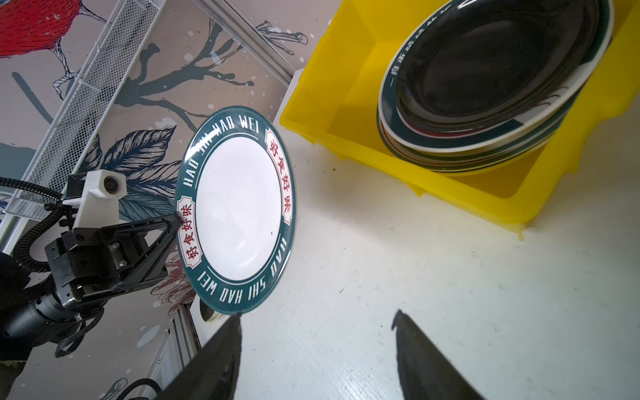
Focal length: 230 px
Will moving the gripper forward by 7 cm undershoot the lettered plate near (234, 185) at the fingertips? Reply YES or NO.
YES.
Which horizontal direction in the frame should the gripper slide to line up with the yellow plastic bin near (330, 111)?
Right.
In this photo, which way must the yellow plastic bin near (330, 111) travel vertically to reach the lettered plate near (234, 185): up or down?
Down.
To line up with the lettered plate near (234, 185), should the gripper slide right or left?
Left.
